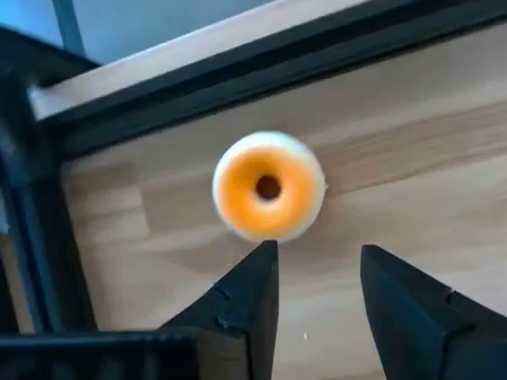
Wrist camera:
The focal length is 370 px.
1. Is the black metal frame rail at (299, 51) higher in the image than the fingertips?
Yes.
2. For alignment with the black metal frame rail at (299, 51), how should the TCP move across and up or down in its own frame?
The in-plane displacement from the gripper axis to the black metal frame rail at (299, 51) amounts to 0.006 meters to the left and 0.061 meters up.
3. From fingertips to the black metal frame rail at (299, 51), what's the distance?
Around 0.130 meters to the black metal frame rail at (299, 51).
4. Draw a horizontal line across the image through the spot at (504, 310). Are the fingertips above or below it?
The fingertips appear above the spot at (504, 310) in the image.
